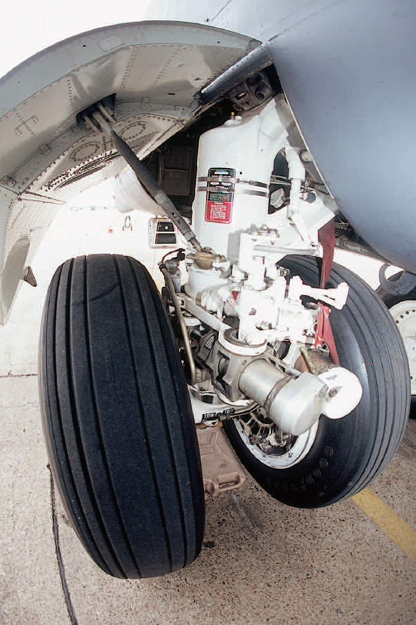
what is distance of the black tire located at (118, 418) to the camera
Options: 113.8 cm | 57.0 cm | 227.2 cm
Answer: 113.8 cm
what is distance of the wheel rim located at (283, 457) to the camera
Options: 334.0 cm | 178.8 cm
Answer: 178.8 cm
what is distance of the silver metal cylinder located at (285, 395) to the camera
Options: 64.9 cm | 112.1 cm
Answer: 112.1 cm
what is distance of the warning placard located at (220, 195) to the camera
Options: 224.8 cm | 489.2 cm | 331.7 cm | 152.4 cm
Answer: 152.4 cm
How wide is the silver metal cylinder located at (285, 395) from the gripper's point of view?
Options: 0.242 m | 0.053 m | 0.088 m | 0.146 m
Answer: 0.146 m
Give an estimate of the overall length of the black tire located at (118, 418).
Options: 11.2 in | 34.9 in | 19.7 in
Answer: 34.9 in
